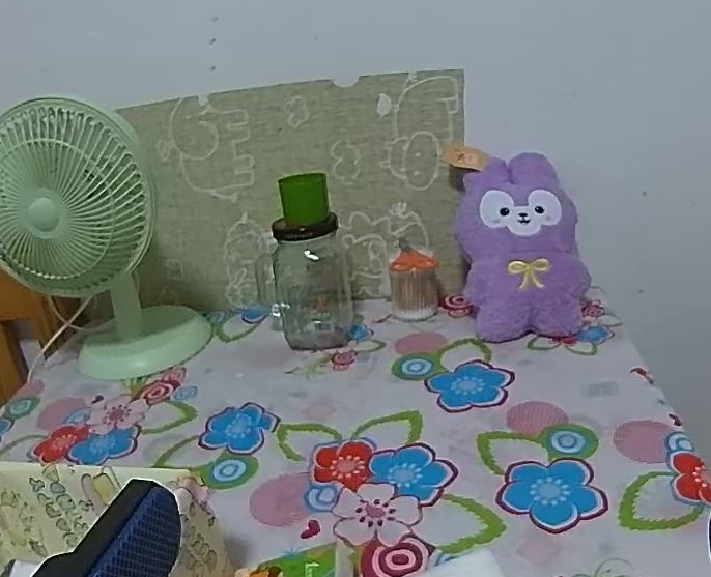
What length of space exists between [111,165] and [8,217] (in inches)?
5.20

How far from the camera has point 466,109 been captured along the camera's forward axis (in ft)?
2.452

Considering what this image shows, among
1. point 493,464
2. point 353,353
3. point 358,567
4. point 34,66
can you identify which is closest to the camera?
point 358,567

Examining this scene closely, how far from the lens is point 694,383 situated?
2.770 ft

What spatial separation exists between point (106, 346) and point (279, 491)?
1.213 feet

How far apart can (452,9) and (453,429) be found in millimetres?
485

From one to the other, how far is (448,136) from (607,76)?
0.214 meters

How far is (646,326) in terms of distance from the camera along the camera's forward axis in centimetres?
82.1

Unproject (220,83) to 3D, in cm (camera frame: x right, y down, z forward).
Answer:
(-17.5, -25.6, 76.4)

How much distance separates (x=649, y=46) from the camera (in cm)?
68.9

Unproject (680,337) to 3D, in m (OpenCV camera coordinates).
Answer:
(0.458, 0.068, 0.821)

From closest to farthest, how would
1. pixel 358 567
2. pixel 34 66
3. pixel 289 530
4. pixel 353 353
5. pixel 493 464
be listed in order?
pixel 358 567, pixel 289 530, pixel 493 464, pixel 353 353, pixel 34 66

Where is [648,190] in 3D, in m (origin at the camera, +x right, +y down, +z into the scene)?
(0.373, -0.130, 0.755)

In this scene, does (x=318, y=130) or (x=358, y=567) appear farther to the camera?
(x=318, y=130)

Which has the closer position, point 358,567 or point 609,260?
point 358,567

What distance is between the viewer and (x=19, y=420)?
64.3cm

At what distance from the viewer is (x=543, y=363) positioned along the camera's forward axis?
2.045 feet

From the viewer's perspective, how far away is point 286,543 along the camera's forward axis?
0.429 m

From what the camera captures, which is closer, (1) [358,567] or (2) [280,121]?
(1) [358,567]

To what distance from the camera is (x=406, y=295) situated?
75.8 centimetres

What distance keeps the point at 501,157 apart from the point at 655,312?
308 millimetres

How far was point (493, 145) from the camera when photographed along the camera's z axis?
760mm

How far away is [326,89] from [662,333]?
1.842 feet
